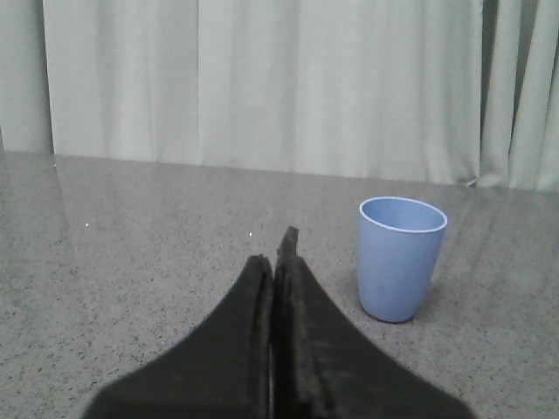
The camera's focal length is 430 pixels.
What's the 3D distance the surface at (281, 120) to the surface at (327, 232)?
roughly 11.4 inches
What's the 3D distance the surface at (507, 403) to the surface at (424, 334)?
roughly 3.4 inches
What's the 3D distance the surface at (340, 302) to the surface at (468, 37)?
roughly 20.1 inches
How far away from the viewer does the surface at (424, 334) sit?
roughly 15.7 inches
